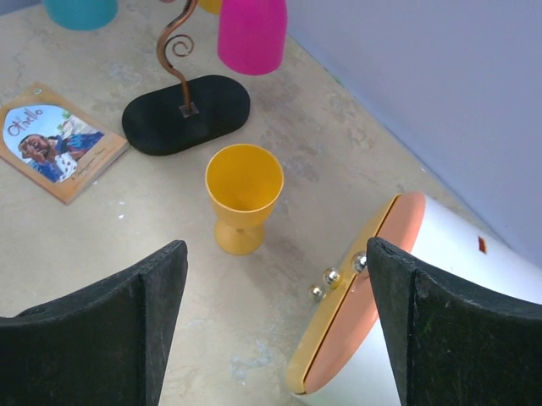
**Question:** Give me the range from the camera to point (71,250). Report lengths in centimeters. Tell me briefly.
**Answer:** In this image, the depth of point (71,250) is roughly 45.6 centimeters.

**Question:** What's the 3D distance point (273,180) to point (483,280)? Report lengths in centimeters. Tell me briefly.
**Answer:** Measured point to point, point (273,180) and point (483,280) are 22.7 centimeters apart.

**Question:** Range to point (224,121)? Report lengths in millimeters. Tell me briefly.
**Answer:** Looking through the camera, point (224,121) is about 563 millimeters away.

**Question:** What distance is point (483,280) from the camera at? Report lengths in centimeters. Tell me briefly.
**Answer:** Point (483,280) sits 24.8 centimeters from the camera.

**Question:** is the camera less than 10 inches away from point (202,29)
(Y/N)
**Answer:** N

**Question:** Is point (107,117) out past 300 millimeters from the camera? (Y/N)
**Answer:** Y

